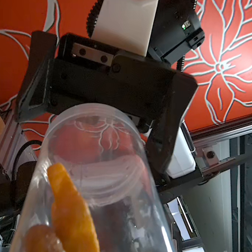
Q1. the depth at point (142, 22) in centimetres? Leave out the unit.
A1. 20.8

Q2. Is point (118, 55) less than 26 cm from the camera? Yes or no?
A2. Yes.

Q3. Say the depth of point (220, 115). Report lengths in centimetres. Leave out the unit.
A3. 86.6

Q4. Point (243, 83) — depth in centimetres? Leave out the unit.
A4. 81.8

Q5. Work out which of point (235, 131) and point (89, 94) is closer to the camera.
A5. point (89, 94)

Q6. What's the depth of point (143, 18) in this frame in centimetres? Leave out the unit.
A6. 20.7

Q7. What is the Euclidean distance between point (235, 131) and point (89, 94) in centimetres? Leave out the unit.
A7. 75.3

